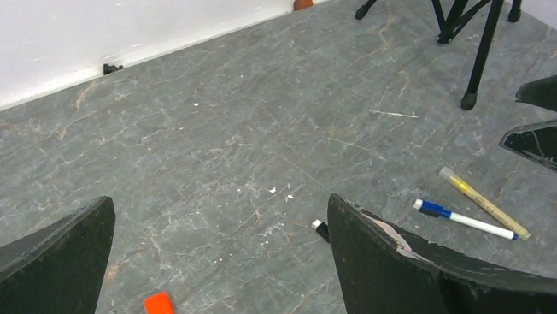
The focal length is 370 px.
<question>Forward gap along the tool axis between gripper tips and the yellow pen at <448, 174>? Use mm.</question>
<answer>208 millimetres</answer>
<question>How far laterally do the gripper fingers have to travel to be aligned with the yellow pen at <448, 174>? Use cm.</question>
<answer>Right by 30.0 centimetres</answer>
